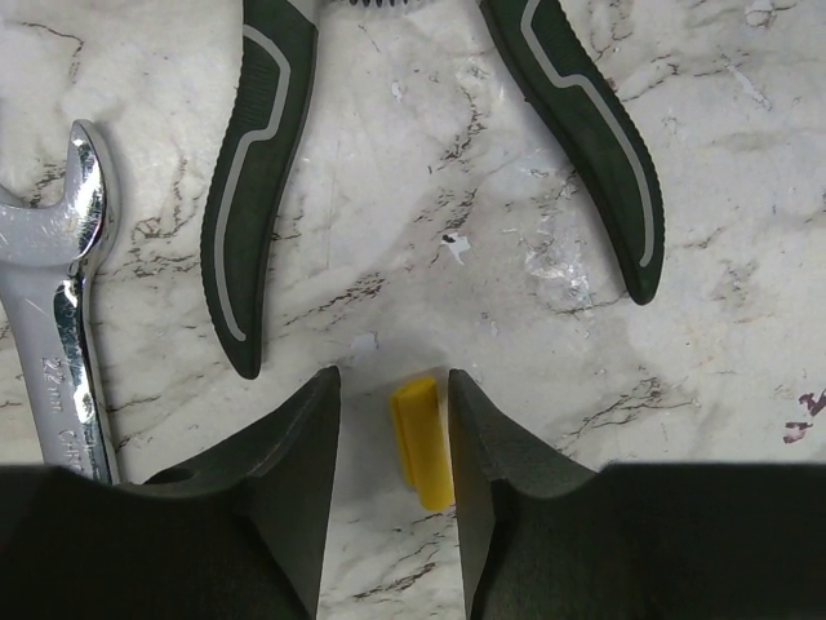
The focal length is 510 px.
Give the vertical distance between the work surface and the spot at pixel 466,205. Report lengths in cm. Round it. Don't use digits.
Zero centimetres.
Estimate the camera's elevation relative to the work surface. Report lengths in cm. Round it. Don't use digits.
Fourteen centimetres.
